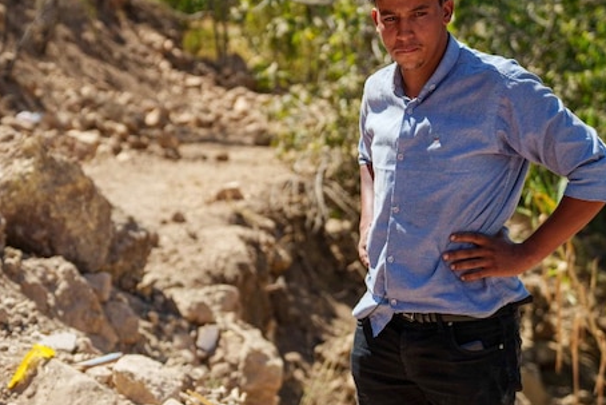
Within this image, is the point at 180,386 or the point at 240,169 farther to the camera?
the point at 240,169

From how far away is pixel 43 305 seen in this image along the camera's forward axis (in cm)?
501

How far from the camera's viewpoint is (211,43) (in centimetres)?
1385

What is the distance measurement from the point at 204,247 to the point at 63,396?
10.8ft

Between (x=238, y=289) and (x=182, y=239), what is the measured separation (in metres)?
0.61

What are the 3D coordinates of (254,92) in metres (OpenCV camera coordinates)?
(-0.58, -1.30, 12.55)

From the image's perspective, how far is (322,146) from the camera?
825 centimetres

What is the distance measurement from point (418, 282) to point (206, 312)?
152 inches

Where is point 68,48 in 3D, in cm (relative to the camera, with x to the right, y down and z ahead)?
(-247, -163, 1102)

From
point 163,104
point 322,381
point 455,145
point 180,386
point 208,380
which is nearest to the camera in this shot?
point 455,145

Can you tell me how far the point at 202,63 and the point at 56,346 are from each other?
9044 millimetres

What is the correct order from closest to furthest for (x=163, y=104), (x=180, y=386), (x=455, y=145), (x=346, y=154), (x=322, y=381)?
(x=455, y=145), (x=180, y=386), (x=322, y=381), (x=346, y=154), (x=163, y=104)

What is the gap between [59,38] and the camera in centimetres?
1106

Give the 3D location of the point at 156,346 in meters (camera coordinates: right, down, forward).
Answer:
(-0.81, 0.80, 5.80)

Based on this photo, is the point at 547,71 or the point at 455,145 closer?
the point at 455,145

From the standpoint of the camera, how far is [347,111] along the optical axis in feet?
26.2

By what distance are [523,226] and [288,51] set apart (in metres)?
4.33

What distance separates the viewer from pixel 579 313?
5.57 meters

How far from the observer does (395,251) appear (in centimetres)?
247

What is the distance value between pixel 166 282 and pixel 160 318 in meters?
0.57

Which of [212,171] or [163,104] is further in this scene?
[163,104]

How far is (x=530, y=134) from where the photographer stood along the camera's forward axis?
2340 millimetres

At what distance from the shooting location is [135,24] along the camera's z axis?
13.2 metres
